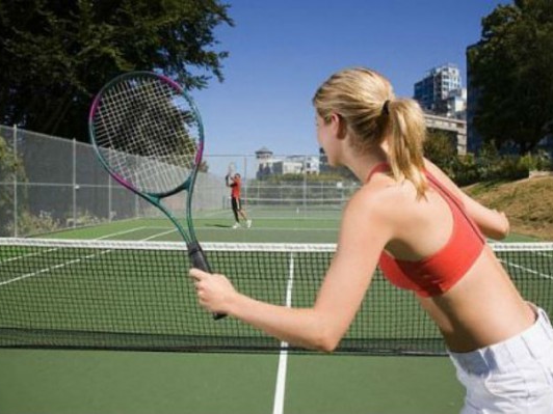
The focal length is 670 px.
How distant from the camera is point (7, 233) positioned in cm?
1339

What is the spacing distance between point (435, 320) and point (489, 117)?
47604 mm

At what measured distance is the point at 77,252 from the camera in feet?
40.0

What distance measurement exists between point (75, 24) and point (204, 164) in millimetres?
10970

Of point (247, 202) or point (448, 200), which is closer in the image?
point (448, 200)

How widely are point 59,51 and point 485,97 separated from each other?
3456cm

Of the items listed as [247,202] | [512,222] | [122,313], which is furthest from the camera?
[247,202]

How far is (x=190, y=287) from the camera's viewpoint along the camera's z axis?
854cm

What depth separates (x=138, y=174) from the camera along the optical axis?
577cm

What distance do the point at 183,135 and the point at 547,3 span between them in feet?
127

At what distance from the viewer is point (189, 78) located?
26235 millimetres

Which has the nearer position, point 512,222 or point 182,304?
point 182,304

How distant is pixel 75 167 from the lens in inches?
687

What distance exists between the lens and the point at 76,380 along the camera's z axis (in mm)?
4506

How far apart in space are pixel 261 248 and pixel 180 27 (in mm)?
20959

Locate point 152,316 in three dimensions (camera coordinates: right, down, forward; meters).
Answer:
(-1.23, 1.09, 6.62)

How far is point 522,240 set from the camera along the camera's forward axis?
16.5m

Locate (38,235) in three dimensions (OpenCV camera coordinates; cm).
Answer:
(-533, 63, 1501)

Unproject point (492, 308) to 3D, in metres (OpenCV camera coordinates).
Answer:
(0.49, 0.23, 1.51)

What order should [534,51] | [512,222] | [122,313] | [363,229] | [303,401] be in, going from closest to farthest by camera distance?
[363,229]
[303,401]
[122,313]
[512,222]
[534,51]

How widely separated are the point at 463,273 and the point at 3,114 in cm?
2378

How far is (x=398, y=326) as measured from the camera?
630cm
